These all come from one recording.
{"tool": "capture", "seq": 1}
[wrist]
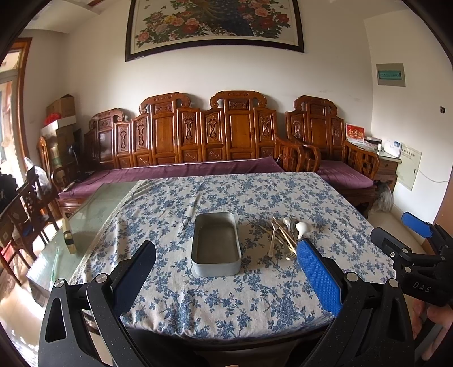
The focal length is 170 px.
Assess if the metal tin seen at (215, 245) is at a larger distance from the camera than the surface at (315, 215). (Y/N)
N
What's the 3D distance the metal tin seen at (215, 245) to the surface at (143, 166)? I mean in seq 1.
Approx. 134.9 cm
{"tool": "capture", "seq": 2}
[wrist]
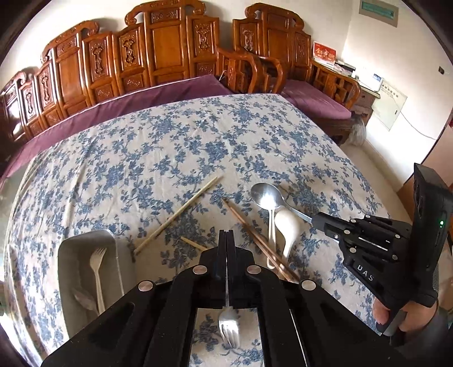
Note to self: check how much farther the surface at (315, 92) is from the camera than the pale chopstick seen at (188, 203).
Approx. 68.0 cm
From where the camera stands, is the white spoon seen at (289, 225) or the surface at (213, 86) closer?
The white spoon seen at (289, 225)
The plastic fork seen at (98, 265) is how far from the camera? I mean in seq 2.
Approx. 19.0 cm
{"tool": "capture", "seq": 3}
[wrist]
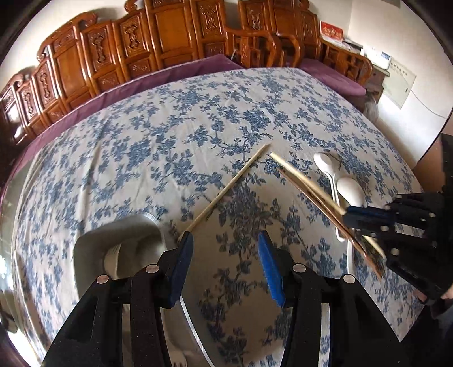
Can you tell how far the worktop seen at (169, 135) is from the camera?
Approx. 29.6 cm
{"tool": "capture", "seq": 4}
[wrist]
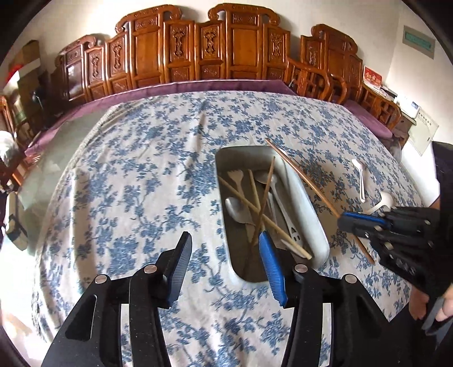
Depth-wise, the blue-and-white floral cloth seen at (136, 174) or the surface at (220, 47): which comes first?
The blue-and-white floral cloth seen at (136, 174)
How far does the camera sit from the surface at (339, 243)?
Approx. 23.3 cm
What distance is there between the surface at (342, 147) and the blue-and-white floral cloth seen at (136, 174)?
Approx. 52.1 cm
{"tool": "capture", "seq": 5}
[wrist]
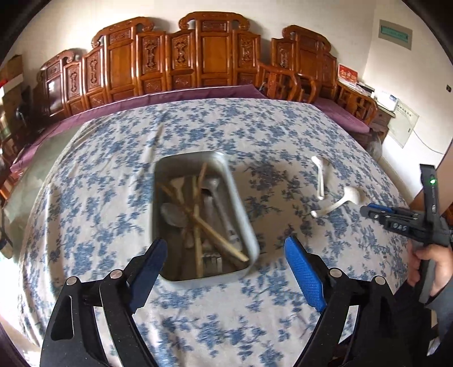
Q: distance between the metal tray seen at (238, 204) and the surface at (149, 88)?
Approx. 124.8 cm
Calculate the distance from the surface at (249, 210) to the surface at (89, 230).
Approx. 29.0 cm
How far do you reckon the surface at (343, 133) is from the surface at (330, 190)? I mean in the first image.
Approx. 121.8 cm
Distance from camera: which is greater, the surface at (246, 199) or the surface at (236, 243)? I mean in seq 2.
The surface at (246, 199)
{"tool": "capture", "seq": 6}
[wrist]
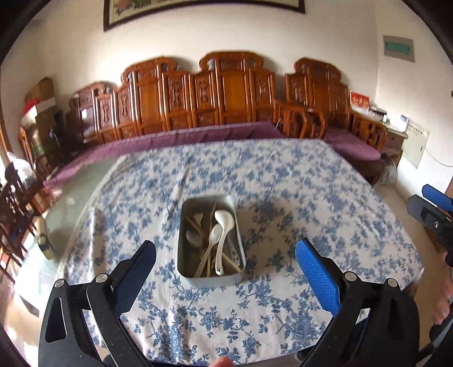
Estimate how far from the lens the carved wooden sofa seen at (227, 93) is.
Approx. 123.6 cm
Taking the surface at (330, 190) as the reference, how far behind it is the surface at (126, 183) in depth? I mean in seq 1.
Approx. 15.1 cm
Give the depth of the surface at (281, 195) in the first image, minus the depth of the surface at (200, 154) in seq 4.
40.0 cm
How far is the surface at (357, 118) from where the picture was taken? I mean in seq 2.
Approx. 115.3 cm
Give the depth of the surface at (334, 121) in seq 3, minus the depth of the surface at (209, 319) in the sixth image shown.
7.5 cm
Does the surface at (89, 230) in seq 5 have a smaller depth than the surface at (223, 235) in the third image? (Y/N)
N
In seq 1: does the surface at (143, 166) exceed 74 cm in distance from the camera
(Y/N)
Y
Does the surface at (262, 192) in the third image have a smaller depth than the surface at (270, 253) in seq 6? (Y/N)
Y
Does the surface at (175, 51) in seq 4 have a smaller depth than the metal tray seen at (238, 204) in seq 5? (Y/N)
N
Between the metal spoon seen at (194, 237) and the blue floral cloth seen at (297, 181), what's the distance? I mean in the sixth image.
Approx. 38.0 cm
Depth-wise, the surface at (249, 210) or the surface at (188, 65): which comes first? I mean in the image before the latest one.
The surface at (249, 210)
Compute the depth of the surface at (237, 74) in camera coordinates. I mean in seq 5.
Approx. 108.9 cm
